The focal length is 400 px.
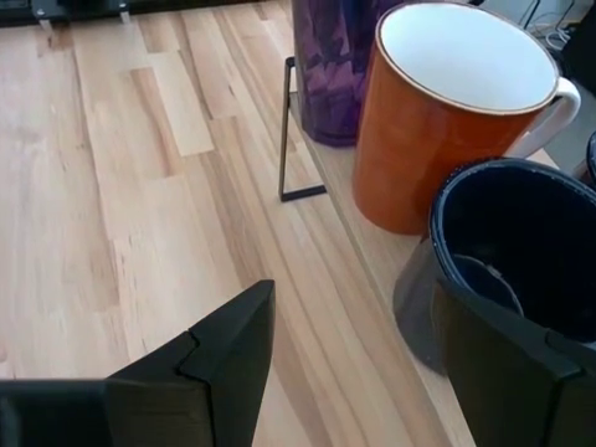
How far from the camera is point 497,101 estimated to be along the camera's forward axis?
0.589 ft

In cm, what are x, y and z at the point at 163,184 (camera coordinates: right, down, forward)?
(-15.1, -4.4, 46.7)

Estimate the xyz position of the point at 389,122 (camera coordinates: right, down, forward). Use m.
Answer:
(0.048, -0.053, 0.208)

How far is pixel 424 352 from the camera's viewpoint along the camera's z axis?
22.3 centimetres

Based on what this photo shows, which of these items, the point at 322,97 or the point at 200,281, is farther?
the point at 200,281

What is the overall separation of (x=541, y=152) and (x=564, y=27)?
2.587m

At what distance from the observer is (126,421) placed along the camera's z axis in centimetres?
4.0

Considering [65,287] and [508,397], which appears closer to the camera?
[508,397]

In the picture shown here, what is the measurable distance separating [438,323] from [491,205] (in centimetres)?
14.2

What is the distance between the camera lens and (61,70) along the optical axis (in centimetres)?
55.8

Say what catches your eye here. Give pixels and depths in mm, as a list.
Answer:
- navy mugs (535, 260): 229 mm

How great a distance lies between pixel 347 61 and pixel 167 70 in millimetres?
395

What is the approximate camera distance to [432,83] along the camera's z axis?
18.1 centimetres

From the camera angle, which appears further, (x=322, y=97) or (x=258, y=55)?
(x=258, y=55)

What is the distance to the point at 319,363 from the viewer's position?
36.9cm

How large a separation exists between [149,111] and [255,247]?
24.3 centimetres

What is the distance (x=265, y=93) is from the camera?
1.858 ft

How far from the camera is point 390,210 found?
25.5cm
